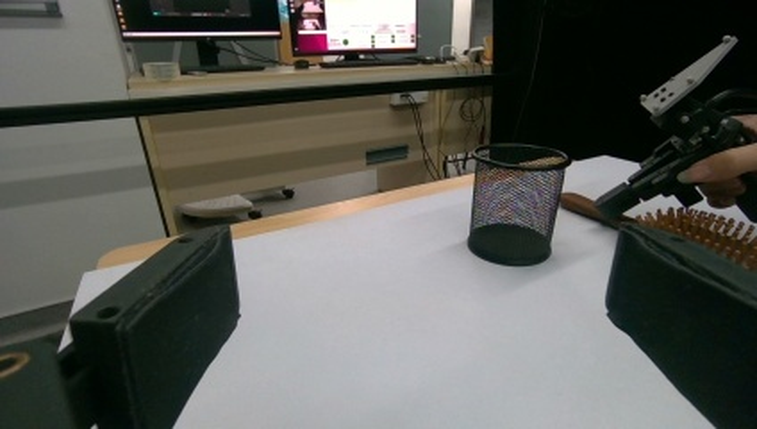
Give the true size of the cup along its longest axis. Measure in cm. Round it.
=> 13 cm
To pick up the cup, how wide is it across? Measure in cm. Round it.
=> 7 cm
